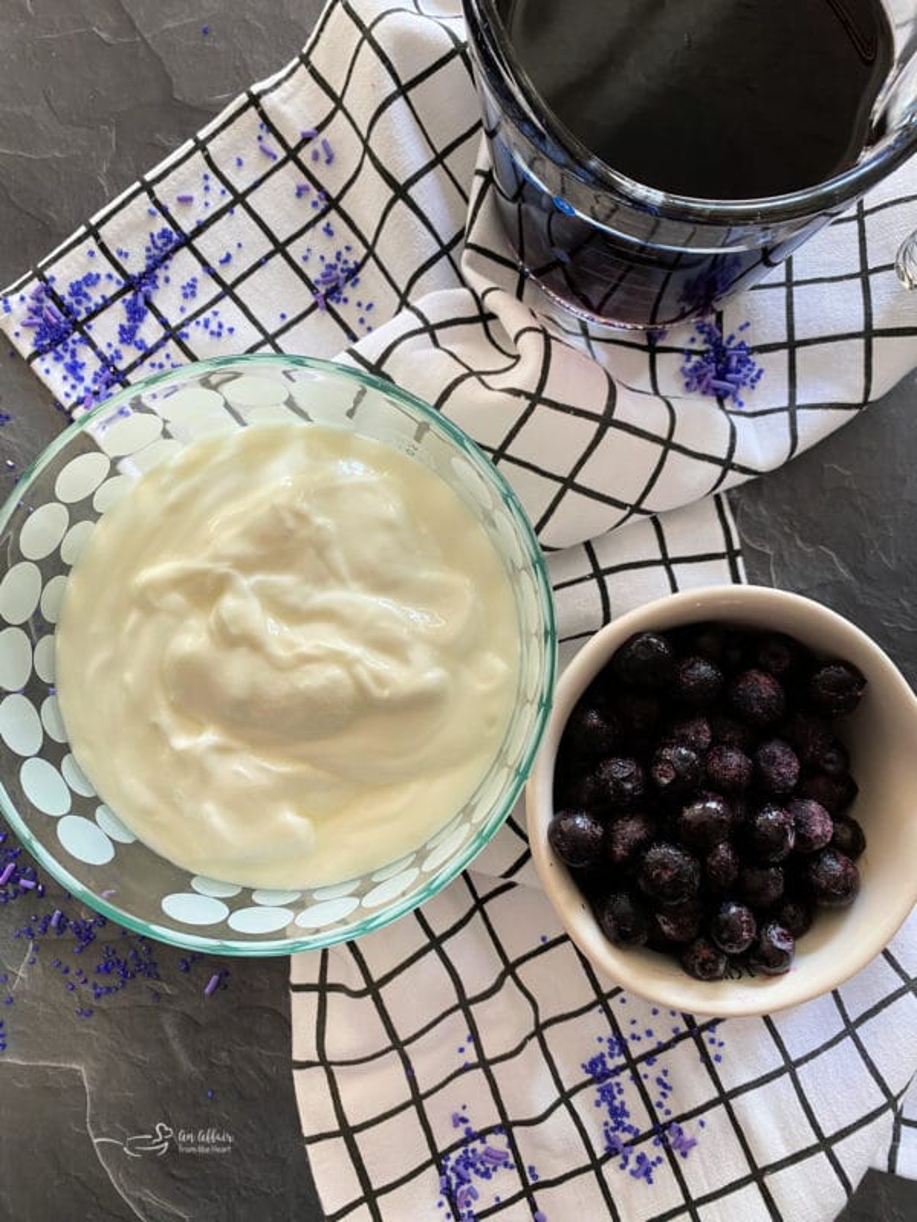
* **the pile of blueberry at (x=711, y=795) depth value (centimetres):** 40.4
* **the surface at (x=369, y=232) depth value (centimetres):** 45.5
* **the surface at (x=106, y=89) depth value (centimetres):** 46.5
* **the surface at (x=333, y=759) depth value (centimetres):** 39.1
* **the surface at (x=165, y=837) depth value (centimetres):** 40.2
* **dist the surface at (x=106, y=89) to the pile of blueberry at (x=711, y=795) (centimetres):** 24.4
